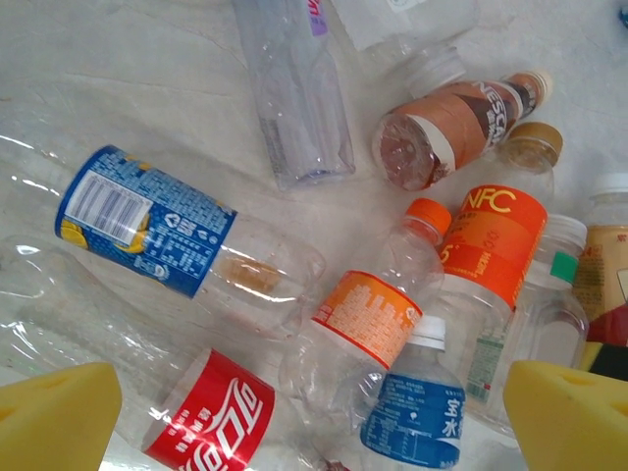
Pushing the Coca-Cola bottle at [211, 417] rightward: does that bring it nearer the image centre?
yes

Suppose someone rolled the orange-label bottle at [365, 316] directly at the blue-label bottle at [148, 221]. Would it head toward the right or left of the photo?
left

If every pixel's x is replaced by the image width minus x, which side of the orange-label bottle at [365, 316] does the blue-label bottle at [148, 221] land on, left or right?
right

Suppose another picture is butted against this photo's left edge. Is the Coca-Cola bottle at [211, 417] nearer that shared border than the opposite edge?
yes

